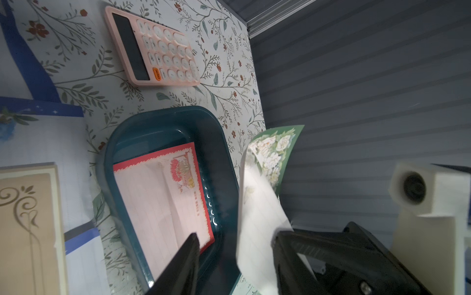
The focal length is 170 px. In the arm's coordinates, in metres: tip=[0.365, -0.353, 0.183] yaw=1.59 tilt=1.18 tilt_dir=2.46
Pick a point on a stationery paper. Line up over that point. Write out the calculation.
Stationery paper: pixel (157, 178)
Going straight down, the gripper lands at: (111, 224)
Offset right in the image ≈ 0.043 m
Offset up in the image ≈ 0.049 m
Image right, in the arm's axes = (cos(yaw), sin(yaw)) = (cos(1.59), sin(1.59)) = (-0.019, 1.000)
Image up, in the arm's axes = (-sin(yaw), cos(yaw)) = (-1.000, -0.019)
Move = offset right · image right + offset up · image up = 0.043 · (-0.019, 1.000) + 0.049 · (-1.000, -0.019) = (-0.050, 0.042) m
Goal = tip + move = (0.365, -0.353) + (-0.050, 0.042) = (0.315, -0.311) m
Distance to move = √((-0.050)² + 0.042²) = 0.065 m
Lined up to begin with (within 0.02 m)? 0.065 ≥ 0.02, so no
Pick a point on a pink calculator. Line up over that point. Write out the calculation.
Pink calculator: pixel (154, 49)
Going straight down, the gripper lands at: (111, 224)
Offset right in the image ≈ 0.003 m
Offset up in the image ≈ 0.214 m
Image right, in the arm's axes = (cos(yaw), sin(yaw)) = (cos(1.59), sin(1.59)) = (-0.019, 1.000)
Image up, in the arm's axes = (-sin(yaw), cos(yaw)) = (-1.000, -0.019)
Move = offset right · image right + offset up · image up = 0.003 · (-0.019, 1.000) + 0.214 · (-1.000, -0.019) = (-0.214, -0.001) m
Goal = tip + move = (0.365, -0.353) + (-0.214, -0.001) = (0.151, -0.354) m
Distance to move = √((-0.214)² + (-0.001)²) = 0.214 m
Lined up to begin with (within 0.02 m)? 0.214 ≥ 0.02, so no
